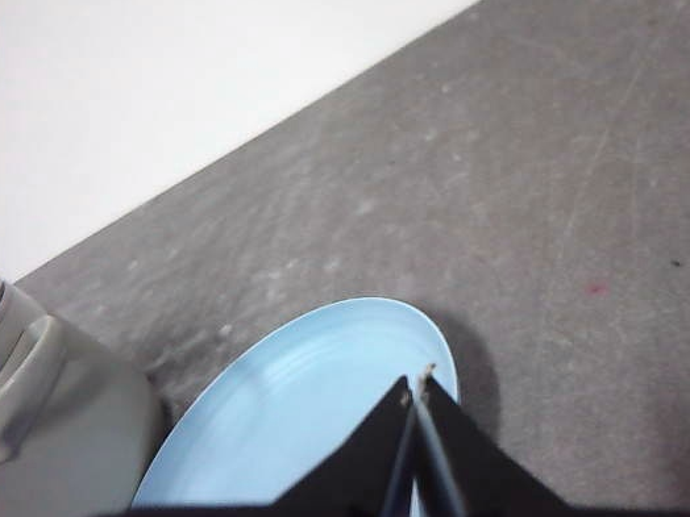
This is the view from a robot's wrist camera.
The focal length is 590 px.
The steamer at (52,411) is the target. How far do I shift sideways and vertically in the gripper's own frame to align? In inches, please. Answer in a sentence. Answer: Aligning the claw with the steamer at (52,411) in the end effector's frame takes 7.1 in left and 3.8 in down.
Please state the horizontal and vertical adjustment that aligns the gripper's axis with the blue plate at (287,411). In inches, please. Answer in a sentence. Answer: The in-plane displacement from the gripper axis to the blue plate at (287,411) amounts to 2.9 in left and 5.0 in down.
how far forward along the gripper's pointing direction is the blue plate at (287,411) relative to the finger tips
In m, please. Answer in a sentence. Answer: For the fingertips to be even with the blue plate at (287,411), the arm must advance 0.181 m.
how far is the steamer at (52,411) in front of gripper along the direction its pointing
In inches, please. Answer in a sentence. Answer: The approach depth from the fingertips to the steamer at (52,411) is about 5.4 in.
